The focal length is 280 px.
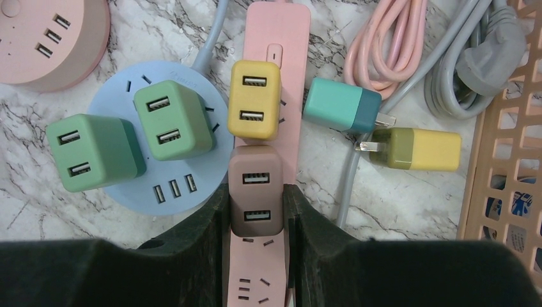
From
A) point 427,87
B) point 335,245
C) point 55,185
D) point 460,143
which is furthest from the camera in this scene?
point 55,185

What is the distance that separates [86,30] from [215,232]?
0.20m

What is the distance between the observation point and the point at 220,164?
7.50 inches

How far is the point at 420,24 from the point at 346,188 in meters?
0.13

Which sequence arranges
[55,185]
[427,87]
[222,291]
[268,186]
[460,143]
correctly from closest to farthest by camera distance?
[222,291], [268,186], [460,143], [427,87], [55,185]

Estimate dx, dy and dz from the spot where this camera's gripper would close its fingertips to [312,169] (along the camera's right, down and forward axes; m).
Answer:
(0.037, -0.008, 0.068)

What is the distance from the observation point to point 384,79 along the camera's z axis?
7.47 inches

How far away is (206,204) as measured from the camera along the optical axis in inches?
4.33

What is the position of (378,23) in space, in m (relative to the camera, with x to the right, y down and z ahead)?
(0.071, -0.089, 0.185)

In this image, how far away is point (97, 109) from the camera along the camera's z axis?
192mm

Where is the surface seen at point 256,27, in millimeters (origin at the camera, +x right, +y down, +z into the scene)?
(-11, -86, 187)

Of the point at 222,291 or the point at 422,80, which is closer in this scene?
the point at 222,291

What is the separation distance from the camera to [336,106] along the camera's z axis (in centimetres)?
17.4

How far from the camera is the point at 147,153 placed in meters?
0.19

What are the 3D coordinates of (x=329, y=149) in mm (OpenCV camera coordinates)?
(44, -5, 216)

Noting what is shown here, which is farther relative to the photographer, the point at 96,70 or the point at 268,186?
the point at 96,70

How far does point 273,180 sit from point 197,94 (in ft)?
0.27

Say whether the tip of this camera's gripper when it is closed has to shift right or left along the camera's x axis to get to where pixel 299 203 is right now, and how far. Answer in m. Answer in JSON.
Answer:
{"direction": "right", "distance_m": 0.017}

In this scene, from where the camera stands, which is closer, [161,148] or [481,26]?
[161,148]

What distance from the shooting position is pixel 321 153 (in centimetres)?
21.6

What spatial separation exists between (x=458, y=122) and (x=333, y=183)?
0.11 metres

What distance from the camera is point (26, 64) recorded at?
193 millimetres

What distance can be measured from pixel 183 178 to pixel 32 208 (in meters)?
0.14

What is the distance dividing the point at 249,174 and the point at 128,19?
0.589 ft

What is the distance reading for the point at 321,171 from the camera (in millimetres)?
217

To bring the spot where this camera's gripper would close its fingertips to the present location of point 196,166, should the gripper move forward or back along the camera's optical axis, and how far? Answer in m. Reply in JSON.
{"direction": "forward", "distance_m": 0.042}

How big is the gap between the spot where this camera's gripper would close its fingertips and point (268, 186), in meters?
0.02
